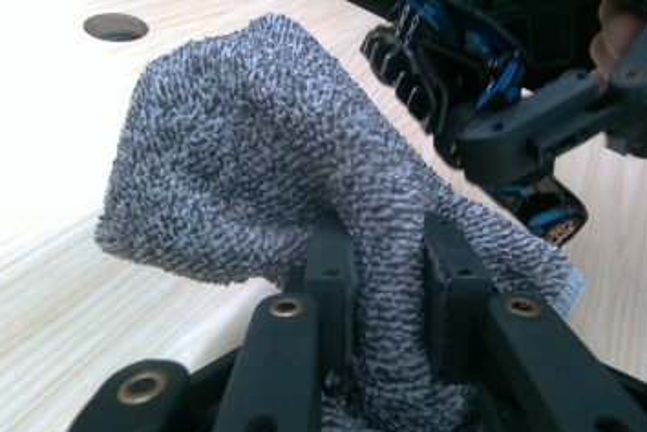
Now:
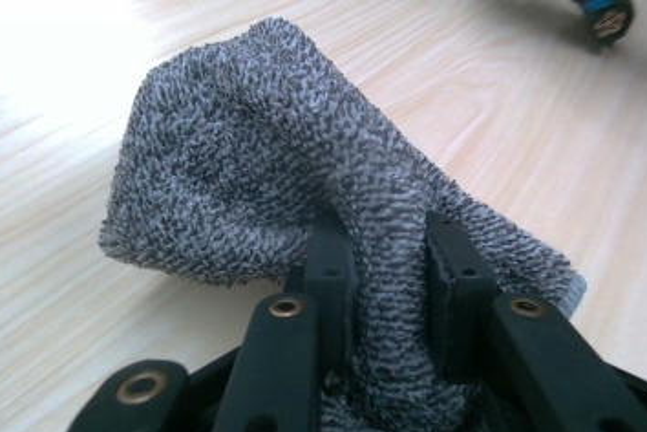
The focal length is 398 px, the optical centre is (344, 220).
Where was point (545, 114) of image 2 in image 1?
hidden
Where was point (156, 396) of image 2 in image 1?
on the gripper
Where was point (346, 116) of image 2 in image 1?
moved
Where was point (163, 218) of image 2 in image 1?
moved
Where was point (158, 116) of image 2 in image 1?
moved
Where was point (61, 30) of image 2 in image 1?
out of view
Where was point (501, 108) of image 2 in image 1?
hidden
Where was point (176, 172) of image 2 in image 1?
moved
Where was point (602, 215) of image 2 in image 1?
hidden
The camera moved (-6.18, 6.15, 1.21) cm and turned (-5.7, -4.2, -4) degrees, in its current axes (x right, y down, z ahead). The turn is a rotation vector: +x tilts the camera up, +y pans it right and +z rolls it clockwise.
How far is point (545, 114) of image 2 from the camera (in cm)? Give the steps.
Match in image 1: hidden, so can't triangulate
Estimated depth ≈ 24.4 cm
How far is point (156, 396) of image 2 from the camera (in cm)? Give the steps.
Match in image 1: it moves with the camera, so can't triangulate
Estimated depth ≈ 5.5 cm
